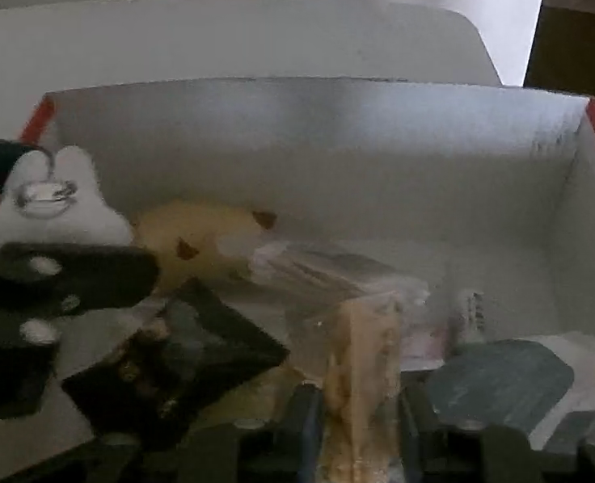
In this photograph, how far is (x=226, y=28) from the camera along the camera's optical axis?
525 mm

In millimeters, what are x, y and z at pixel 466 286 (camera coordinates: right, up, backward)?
(92, -24, -320)

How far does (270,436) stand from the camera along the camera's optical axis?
102 millimetres

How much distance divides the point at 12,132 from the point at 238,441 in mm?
432

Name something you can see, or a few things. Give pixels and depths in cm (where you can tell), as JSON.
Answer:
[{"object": "grey-and-white pouch", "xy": [529, 386], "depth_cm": 21.8}, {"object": "dark foil packet", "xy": [181, 362], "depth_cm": 21.9}, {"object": "clear-wrapped tan snack bar", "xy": [359, 386]}]

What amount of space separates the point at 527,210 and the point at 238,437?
0.268 meters

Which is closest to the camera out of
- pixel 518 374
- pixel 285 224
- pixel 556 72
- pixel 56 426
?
pixel 518 374

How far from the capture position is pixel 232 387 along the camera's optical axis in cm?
22.9

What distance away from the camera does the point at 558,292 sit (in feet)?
1.005

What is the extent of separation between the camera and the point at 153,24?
1.774ft

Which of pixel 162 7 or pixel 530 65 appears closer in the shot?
pixel 162 7

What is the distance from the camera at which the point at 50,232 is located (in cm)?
16.1

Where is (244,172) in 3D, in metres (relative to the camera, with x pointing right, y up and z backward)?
(-0.028, 0.036, -0.315)

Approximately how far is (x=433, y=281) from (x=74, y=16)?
473mm

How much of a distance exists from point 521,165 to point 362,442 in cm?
21.0

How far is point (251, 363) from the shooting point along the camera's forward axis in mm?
230

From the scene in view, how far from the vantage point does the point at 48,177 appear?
18.4cm

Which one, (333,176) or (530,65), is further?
(530,65)
